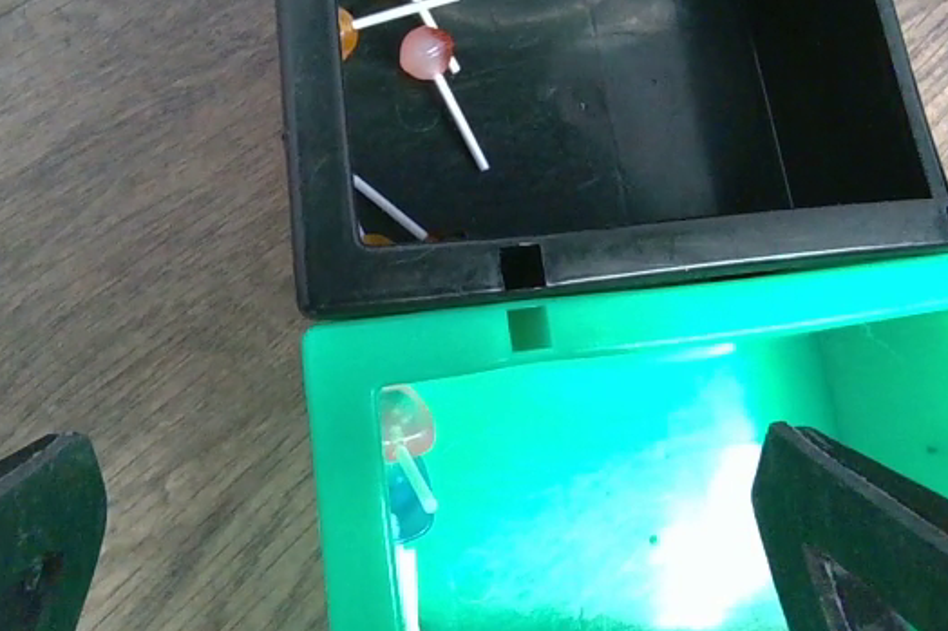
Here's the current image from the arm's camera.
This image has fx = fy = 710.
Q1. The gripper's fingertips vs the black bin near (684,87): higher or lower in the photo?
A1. lower

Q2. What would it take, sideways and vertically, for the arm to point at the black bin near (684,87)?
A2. right by 0.079 metres, then up by 0.016 metres

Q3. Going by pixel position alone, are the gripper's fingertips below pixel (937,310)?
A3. yes

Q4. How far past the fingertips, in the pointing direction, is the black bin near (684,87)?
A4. 0.142 metres

